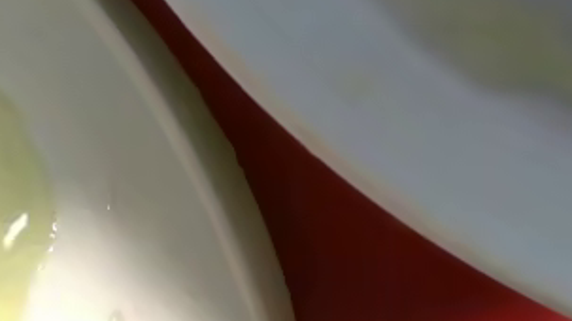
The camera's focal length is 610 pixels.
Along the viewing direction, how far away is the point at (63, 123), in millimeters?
It's 109 millimeters away.
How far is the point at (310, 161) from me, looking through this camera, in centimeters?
Maybe 9.0 centimeters.
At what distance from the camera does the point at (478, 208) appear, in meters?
The camera is 0.069 meters from the point at (478, 208).
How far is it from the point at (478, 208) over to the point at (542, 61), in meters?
Around 0.019 meters, point to point.
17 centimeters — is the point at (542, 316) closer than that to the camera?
yep
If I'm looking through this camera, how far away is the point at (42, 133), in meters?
Close to 0.112 meters.
